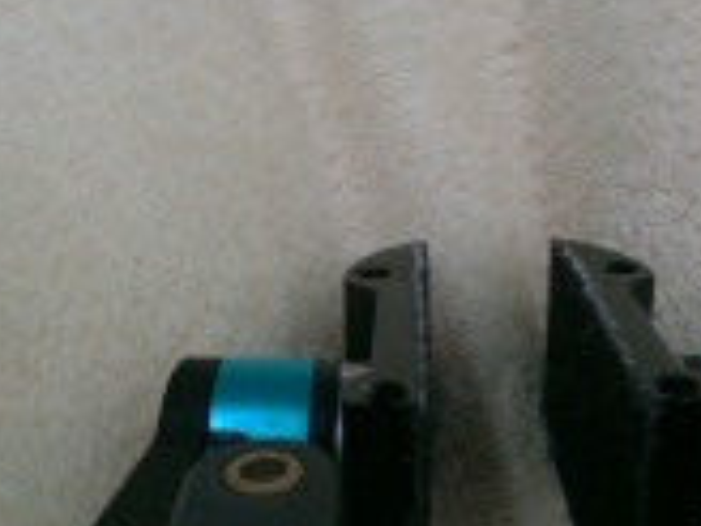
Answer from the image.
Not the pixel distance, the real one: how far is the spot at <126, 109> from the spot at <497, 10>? 6.4 centimetres
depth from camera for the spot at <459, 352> 12.5 centimetres
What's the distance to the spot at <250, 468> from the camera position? 7.3 centimetres
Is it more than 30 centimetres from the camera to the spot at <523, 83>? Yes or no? no
